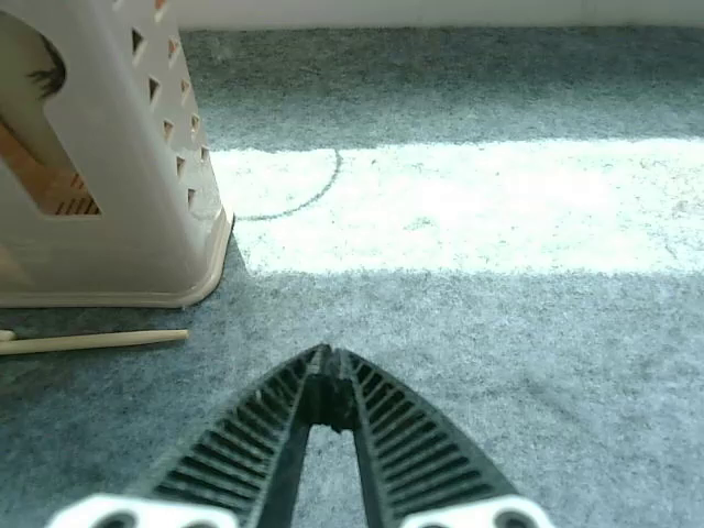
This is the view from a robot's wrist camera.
Let me know whether the point at (17, 157) is farther from the camera than 7.1 centimetres.
Yes.
Which is the more distant of the point at (415, 222) and the point at (686, 133)?
The more distant is the point at (686, 133).
For the point at (649, 409) and the point at (364, 79), whose distance to the camera is larger?
It would be the point at (364, 79).
